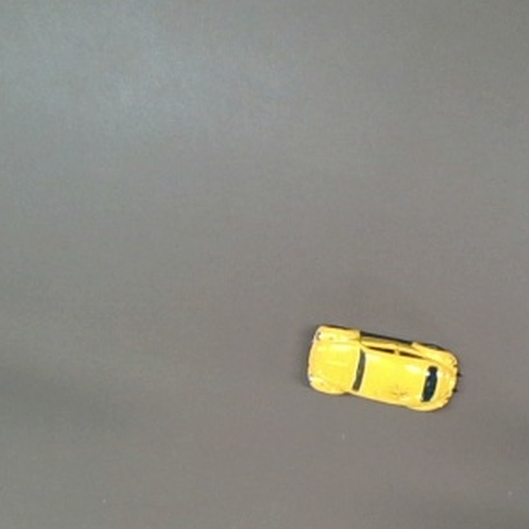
Q: What is the true length of the yellow beetle car, not its size in pixels, in centimetres?
A: 10.4
